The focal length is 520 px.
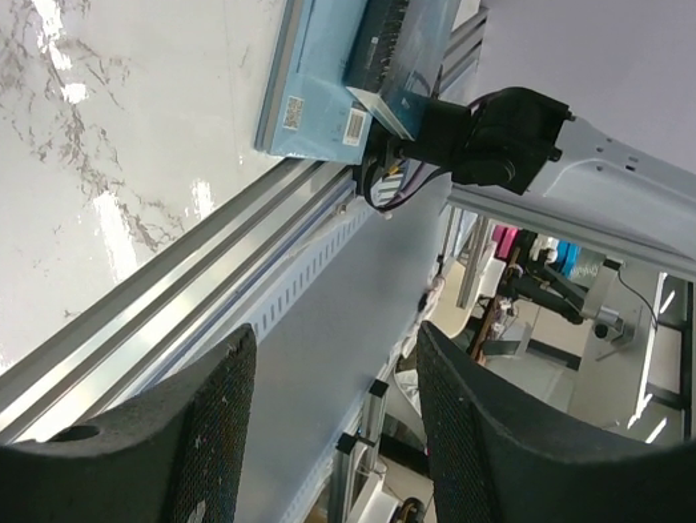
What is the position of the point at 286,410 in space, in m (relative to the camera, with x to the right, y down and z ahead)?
(-0.062, 0.150, 0.523)

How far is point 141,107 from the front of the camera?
8.86 inches

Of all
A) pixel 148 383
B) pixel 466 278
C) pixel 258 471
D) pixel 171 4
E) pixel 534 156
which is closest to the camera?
pixel 171 4

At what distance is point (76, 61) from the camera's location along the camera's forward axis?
7.48 inches

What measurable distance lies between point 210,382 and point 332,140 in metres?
0.31

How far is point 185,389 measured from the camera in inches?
3.58

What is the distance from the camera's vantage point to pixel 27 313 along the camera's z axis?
0.21 meters

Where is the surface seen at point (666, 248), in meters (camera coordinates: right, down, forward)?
(0.483, -0.020, 0.794)

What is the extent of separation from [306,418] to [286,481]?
3.28 inches

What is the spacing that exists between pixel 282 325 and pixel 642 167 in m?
0.33

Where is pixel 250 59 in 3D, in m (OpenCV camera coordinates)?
(-0.053, -0.111, 0.284)

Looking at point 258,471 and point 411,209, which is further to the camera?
point 411,209

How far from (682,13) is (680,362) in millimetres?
5343

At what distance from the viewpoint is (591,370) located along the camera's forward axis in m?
1.05

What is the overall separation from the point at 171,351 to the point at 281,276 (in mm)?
120

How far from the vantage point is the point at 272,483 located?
558 millimetres

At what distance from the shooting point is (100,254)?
0.764ft

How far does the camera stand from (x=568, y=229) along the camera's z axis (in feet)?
2.74

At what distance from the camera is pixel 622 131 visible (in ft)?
2.42

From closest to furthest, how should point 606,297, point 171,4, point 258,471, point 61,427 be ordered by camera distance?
point 171,4, point 61,427, point 258,471, point 606,297

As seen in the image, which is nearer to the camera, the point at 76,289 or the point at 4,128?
the point at 4,128

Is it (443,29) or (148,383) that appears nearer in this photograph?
(148,383)

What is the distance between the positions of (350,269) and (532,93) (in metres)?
0.24
